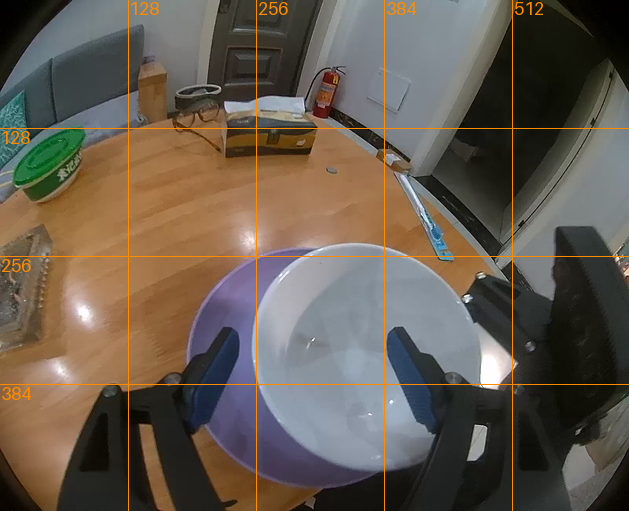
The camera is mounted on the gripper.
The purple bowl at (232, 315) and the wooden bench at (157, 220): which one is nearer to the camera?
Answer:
purple bowl
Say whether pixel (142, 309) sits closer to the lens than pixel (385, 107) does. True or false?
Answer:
true
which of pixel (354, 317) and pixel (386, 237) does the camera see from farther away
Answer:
pixel (386, 237)
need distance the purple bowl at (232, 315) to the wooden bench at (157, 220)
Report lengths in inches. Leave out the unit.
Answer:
6.6
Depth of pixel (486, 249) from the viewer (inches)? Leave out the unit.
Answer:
48.7
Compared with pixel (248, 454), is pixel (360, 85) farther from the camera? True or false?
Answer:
true
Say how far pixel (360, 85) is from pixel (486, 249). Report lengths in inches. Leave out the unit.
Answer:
58.6
